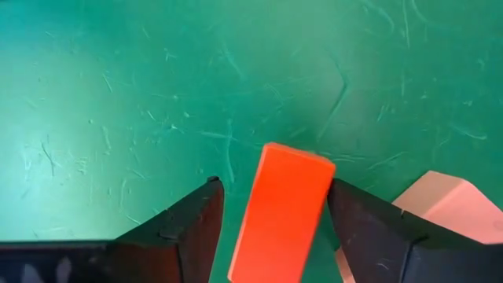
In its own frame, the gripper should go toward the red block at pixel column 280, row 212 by 0.0cm to the right and 0.5cm down.
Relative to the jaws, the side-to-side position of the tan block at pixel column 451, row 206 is 6.3cm to the right.
